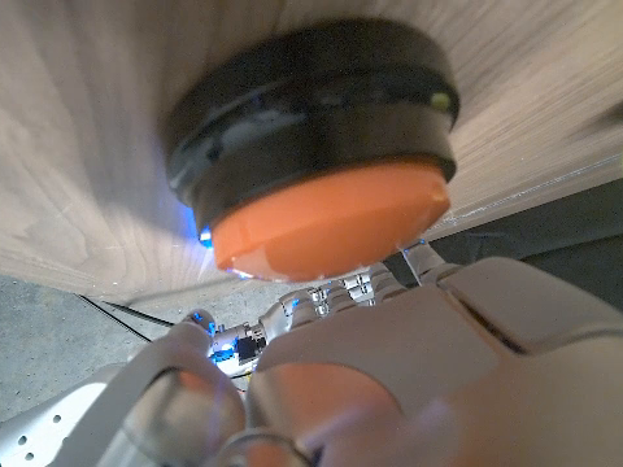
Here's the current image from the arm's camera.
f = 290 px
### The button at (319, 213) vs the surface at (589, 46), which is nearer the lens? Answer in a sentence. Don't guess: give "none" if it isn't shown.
The button at (319, 213) is closer to the camera.

